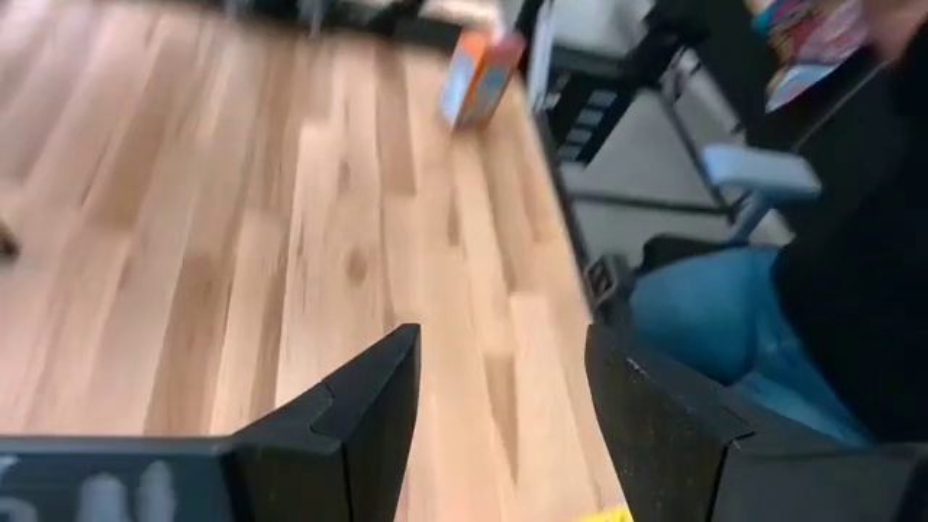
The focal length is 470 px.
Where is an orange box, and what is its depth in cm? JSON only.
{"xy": [487, 52], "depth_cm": 53.0}
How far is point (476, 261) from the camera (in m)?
0.513
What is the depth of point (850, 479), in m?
0.041
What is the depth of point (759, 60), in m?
2.334
